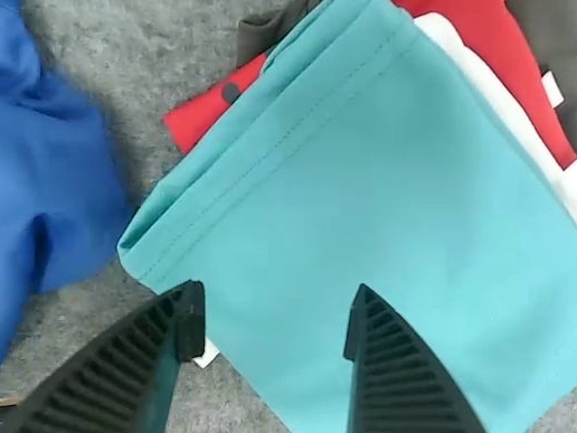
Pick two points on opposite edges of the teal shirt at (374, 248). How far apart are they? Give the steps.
Actual size ≈ 15.7 cm
Endpoints: (233, 106), (539, 415)
Apparent size = √((539 − 233)² + (415 − 106)²) = 435 px
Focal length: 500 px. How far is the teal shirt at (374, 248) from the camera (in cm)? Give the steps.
Distance from the camera = focal length × actual size / apparent size = 500 × 15.7 / 435 = 18.0 cm
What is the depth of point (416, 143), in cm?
16.8
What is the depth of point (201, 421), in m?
0.272
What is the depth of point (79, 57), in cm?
22.9
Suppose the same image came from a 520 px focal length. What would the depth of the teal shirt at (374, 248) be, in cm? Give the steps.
Distance from the camera = focal length × actual size / apparent size = 520 × 15.7 / 435 = 18.8 cm
